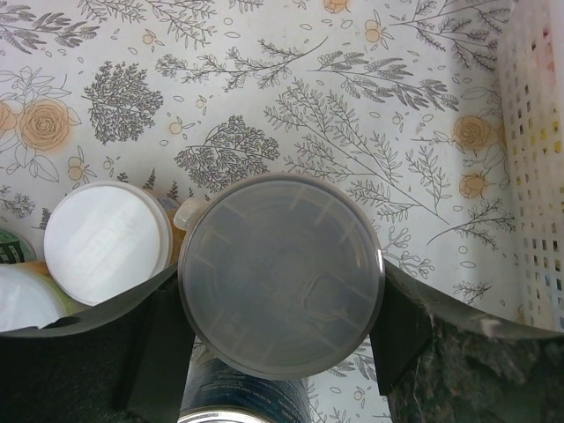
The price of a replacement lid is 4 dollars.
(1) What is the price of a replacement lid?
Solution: 4 dollars
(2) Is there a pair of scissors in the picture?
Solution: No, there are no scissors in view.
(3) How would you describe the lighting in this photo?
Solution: Fairly even and slightly dim
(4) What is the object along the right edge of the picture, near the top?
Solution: It is a pale plastic basket with rows of small holes.
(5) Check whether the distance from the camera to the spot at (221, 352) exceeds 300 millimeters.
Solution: no
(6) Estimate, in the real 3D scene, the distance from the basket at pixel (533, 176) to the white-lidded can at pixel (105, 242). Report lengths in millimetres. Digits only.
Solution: 250
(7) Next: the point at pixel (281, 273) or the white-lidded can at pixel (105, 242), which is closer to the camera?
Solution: point at pixel (281, 273)
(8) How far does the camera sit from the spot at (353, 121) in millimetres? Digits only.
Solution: 256
